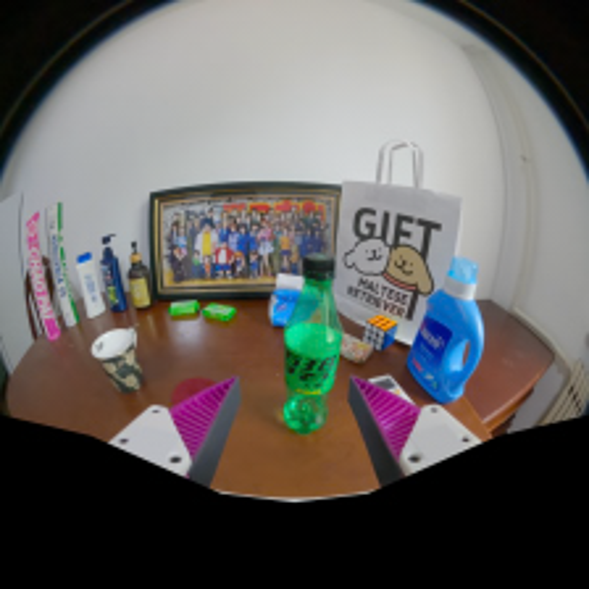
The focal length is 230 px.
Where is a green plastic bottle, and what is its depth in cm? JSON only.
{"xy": [314, 332], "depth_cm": 22.0}
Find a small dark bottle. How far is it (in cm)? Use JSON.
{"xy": [140, 285], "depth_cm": 56.4}
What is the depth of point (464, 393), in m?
0.34
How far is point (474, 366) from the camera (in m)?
0.27
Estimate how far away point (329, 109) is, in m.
0.59
